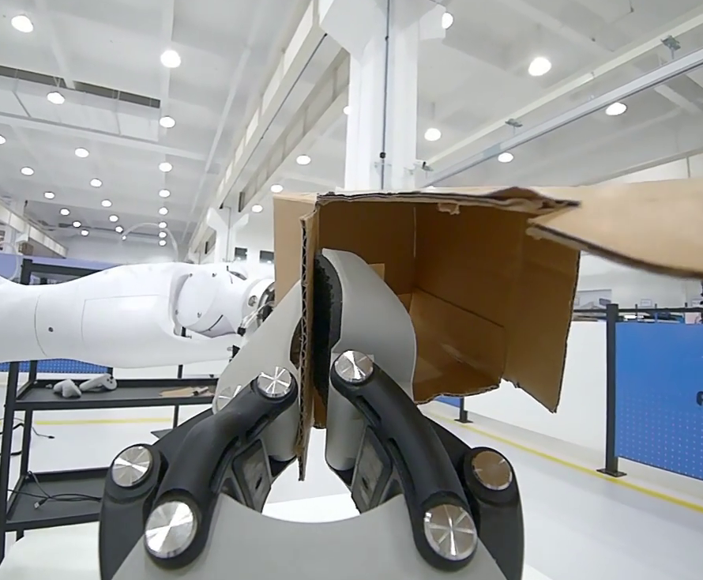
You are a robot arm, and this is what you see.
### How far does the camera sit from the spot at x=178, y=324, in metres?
0.41m

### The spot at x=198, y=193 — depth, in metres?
5.34m

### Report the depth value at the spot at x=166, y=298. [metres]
0.40m

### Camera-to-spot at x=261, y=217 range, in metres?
5.31m

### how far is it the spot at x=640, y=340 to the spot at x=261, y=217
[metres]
4.48m

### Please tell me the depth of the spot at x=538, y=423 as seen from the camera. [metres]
3.28m

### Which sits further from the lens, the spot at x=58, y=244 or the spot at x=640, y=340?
the spot at x=58, y=244

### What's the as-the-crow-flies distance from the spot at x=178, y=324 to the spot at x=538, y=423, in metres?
3.53m

